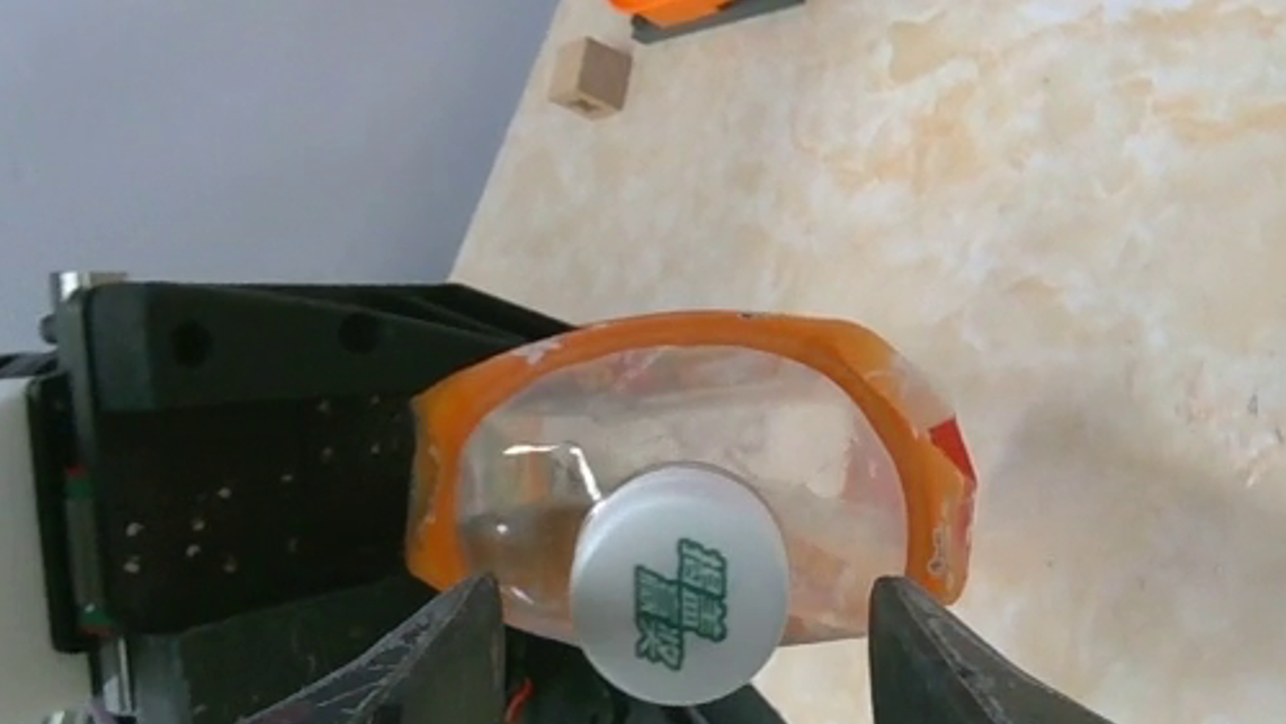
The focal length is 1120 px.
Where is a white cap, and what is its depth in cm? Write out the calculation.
Position in the image: (681, 573)
Edge pixels: (680, 465), (680, 704)
Apparent size = 704 - 465 = 239 px
Actual size ~ 3.2 cm
Depth = focal length * actual size / apparent size = 1120 * 3.2 / 239 = 15.0 cm
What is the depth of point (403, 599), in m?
0.222
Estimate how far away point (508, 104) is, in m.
0.752
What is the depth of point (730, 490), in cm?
15.1
